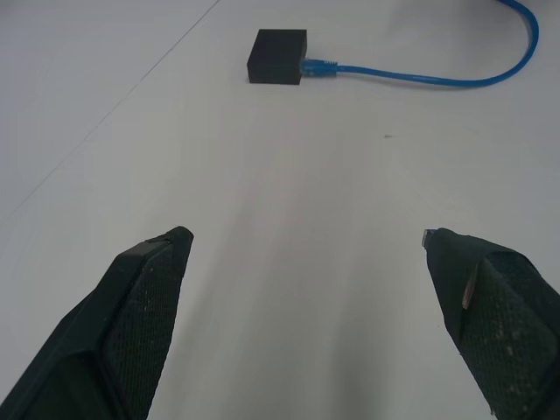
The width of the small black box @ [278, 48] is 43 millimeters.
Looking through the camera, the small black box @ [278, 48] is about 275 millimeters away.
